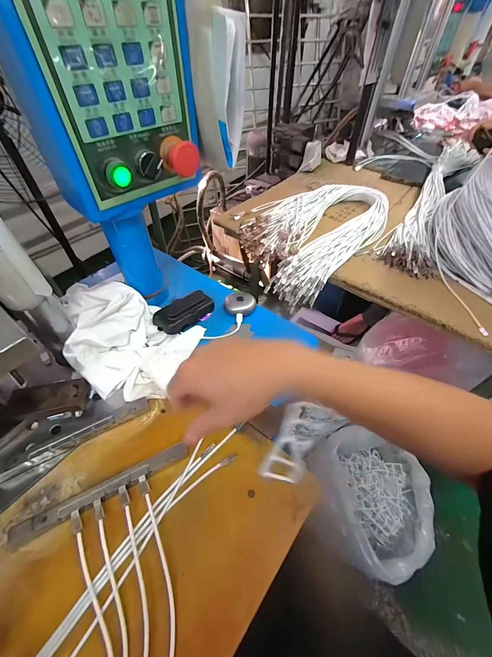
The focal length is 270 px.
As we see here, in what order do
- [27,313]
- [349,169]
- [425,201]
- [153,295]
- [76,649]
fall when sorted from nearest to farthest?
1. [76,649]
2. [27,313]
3. [153,295]
4. [425,201]
5. [349,169]

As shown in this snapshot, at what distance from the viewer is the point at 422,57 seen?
2.880 ft

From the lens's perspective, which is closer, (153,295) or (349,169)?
(153,295)

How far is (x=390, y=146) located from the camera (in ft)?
3.427

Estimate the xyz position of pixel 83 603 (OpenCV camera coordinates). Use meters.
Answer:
(-0.146, 0.247, 0.241)

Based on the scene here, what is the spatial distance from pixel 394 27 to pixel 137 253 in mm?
1011

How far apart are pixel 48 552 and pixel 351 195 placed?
3.168ft

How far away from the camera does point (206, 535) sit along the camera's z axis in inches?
11.33

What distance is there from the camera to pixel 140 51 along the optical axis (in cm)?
26.4

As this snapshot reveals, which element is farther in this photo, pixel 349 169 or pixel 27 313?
pixel 349 169

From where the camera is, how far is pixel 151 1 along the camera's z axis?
0.819ft

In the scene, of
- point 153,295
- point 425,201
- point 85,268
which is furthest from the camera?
point 85,268

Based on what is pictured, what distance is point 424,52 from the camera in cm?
86.6

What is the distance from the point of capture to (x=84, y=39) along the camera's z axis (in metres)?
0.232

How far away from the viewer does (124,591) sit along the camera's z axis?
0.249 meters

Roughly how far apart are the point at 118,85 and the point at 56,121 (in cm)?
7.3

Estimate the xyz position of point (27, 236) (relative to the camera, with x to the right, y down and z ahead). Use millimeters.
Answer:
(-982, -415, 1205)

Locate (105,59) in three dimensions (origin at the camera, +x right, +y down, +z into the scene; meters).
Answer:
(-0.131, -0.250, 0.249)

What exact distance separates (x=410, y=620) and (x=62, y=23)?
4.514 feet

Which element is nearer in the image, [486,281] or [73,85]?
[73,85]

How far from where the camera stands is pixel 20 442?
13.44 inches

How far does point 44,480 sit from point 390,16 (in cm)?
121.4

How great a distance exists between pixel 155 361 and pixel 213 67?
0.360 m
